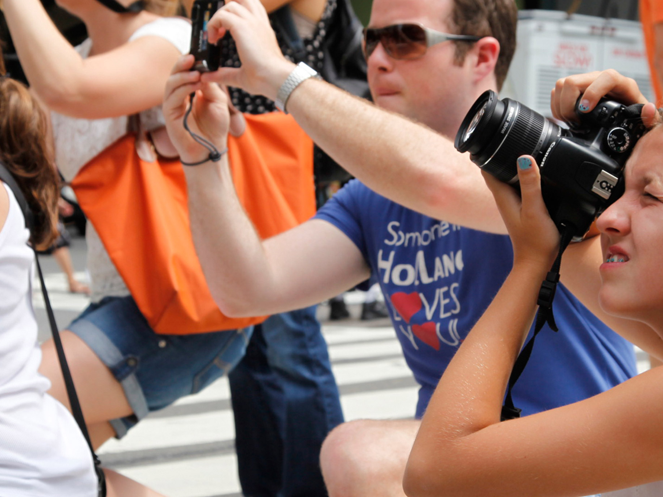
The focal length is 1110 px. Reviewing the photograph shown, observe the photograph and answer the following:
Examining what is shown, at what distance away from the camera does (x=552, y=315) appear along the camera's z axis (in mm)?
1676

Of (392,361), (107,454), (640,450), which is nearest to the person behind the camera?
(640,450)

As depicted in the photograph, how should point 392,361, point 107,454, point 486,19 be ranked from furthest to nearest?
point 392,361 > point 107,454 > point 486,19

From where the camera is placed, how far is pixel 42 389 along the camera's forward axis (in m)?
2.29

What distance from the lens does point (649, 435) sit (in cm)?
148

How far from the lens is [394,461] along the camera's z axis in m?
1.94

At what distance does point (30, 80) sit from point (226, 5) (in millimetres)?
893

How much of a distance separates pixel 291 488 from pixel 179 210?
104cm

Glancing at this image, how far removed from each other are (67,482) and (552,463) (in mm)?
1112

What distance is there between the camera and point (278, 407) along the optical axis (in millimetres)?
3403

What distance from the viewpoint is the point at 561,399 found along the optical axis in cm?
206

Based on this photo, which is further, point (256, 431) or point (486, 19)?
point (256, 431)

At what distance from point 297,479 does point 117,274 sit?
0.94m

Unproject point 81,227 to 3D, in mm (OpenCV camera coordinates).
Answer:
(-5098, -431, 22431)

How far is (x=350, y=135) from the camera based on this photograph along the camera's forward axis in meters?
2.06

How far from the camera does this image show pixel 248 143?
2.97 metres

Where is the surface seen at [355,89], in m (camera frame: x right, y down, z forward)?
(0.07, -0.48, 3.37)

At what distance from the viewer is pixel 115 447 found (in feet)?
15.9

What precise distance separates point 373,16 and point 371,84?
0.16 metres

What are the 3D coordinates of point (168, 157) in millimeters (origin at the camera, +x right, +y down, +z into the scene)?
(-430, -241, 2918)

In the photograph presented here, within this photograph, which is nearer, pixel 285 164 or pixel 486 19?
pixel 486 19

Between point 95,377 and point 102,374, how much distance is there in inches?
0.8

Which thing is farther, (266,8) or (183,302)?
(266,8)
